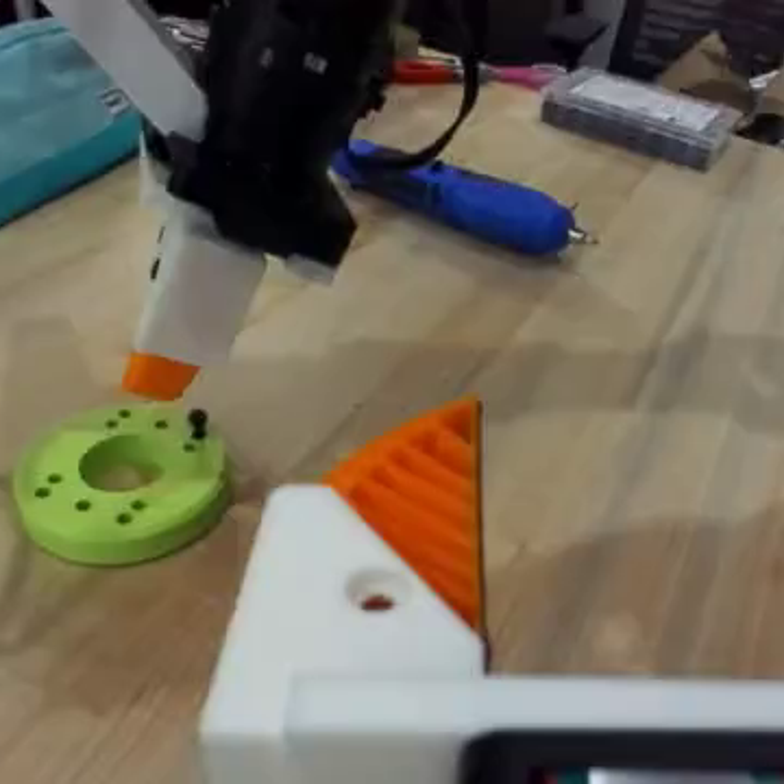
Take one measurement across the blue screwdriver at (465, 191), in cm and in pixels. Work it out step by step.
Real size: about 4.4 cm
Opposite edges: (453, 228), (472, 172)
Apparent size = sqrt((472 - 453)^2 + (228 - 172)^2) = 59 px
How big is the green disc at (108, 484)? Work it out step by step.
Real size: about 8.6 cm
Opposite edges: (14, 484), (225, 484)
Apparent size = 225 - 14 = 211 px
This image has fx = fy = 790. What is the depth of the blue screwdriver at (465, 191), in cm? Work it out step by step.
Depth = focal length * real size / apparent size = 790 * 4.4 / 59 = 58.9 cm
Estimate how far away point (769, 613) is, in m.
0.366
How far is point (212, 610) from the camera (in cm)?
32.2
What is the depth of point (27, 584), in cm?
32.0
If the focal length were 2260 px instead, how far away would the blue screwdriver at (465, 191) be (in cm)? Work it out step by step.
Depth = focal length * real size / apparent size = 2260 * 4.4 / 59 = 168.5 cm
